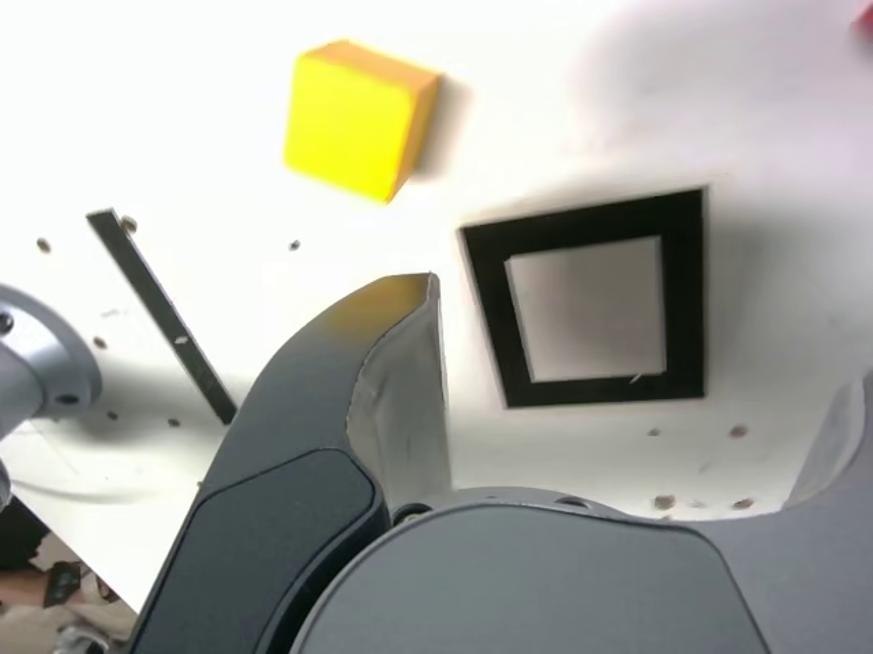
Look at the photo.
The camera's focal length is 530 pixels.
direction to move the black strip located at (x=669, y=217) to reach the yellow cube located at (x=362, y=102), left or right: left
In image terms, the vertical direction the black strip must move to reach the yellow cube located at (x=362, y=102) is up.
